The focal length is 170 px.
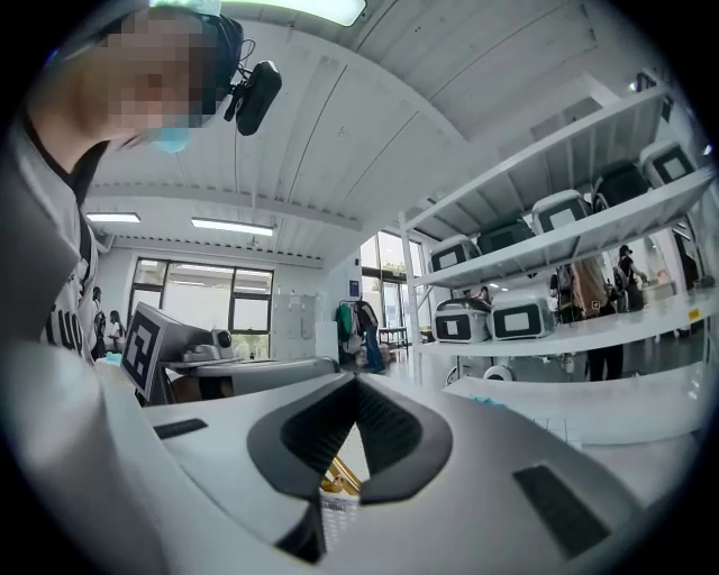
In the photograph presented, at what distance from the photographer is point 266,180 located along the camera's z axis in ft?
5.510

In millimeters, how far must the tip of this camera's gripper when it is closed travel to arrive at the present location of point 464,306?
950

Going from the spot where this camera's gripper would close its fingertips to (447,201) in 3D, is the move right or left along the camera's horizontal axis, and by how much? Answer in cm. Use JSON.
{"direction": "right", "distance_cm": 53.2}

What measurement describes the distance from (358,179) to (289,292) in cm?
257.3

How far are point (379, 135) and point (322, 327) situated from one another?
3.240 meters

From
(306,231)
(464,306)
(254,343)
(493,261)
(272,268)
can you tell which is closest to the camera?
(493,261)

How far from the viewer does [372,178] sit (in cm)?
182.4

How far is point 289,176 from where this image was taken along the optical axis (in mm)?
1687

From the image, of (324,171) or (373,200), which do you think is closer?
(324,171)

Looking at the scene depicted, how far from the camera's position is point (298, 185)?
6.064 ft

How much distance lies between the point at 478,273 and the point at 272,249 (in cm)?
367.0

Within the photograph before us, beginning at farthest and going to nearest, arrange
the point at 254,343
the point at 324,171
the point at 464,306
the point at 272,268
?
the point at 272,268, the point at 254,343, the point at 324,171, the point at 464,306

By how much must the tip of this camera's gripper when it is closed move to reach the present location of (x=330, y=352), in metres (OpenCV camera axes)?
(-0.567, 1.289, 3.228)

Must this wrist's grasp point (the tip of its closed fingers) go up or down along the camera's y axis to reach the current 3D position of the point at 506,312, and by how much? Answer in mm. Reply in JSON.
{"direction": "down", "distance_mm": 74}

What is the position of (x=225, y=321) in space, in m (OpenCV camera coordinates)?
(-2.828, 0.739, 3.016)

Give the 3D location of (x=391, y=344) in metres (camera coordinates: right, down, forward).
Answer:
(0.784, 1.376, 3.908)

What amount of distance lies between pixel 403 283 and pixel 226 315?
4.833 meters

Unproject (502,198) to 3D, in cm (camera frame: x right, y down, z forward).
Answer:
(90.6, -55.9, 80.4)

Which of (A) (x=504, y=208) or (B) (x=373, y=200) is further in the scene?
(B) (x=373, y=200)

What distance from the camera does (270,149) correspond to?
1.308m

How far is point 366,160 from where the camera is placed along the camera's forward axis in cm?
157.7

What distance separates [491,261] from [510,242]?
198mm

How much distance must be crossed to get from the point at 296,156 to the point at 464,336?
2.127m

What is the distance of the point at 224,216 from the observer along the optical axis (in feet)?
7.035

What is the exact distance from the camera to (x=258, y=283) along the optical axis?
3.557 meters

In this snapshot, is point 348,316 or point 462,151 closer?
point 462,151

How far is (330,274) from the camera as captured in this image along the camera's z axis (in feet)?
13.366
